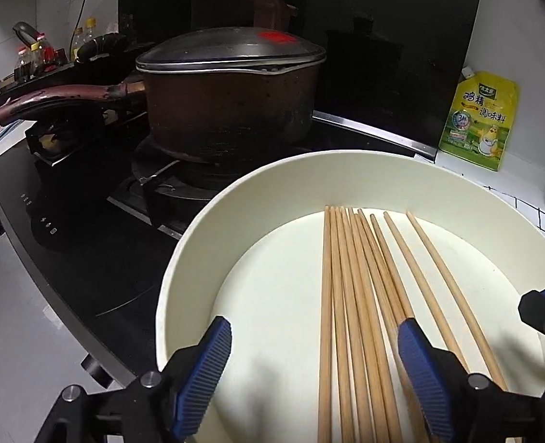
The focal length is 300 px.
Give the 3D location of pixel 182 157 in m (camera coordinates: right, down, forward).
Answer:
(-0.085, -0.060, 0.263)

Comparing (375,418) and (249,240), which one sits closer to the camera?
(375,418)

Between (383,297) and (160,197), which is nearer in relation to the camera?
(383,297)

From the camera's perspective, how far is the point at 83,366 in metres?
0.225

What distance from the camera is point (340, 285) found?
197 mm

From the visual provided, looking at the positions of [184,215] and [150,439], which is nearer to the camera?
[150,439]

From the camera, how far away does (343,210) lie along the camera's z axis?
26.1cm

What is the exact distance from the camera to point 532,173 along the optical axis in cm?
39.5

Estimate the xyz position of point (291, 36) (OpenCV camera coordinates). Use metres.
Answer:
(0.012, -0.180, 0.247)

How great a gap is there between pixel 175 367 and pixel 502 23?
61.2cm

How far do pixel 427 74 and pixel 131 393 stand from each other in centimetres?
50.8

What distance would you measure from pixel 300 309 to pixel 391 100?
1.328ft

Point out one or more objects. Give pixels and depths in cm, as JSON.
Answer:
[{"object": "round cream tray", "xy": [199, 230], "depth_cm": 17.0}, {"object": "black stove", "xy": [88, 230], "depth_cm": 28.6}, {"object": "brown lidded pot", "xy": [229, 101], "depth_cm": 22.3}]

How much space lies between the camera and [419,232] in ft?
0.805

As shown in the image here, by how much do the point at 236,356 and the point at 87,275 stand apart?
0.581ft

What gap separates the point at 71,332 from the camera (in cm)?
19.3

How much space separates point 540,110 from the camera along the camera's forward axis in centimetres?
33.9

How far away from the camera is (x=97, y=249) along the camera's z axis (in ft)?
0.867
